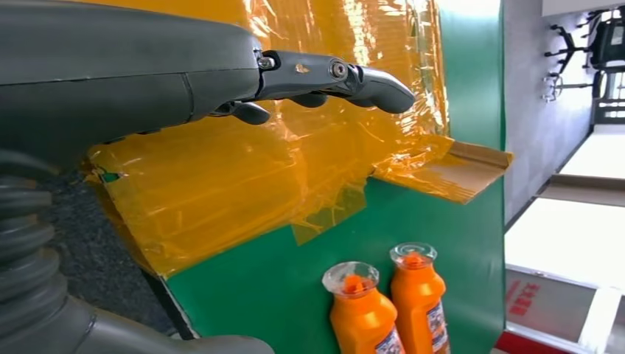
Prompt: How far does point (181, 132) lie from the point of view of this shot, in cm? Just the number.
Response: 25.9

Prompt: Need depth of point (114, 147) from the camera. Give it in cm. Just the number.
Response: 22.6

Prompt: Tell me the distance between point (114, 147) and point (181, 132). Give it in cm. Just the number.
Response: 5.0

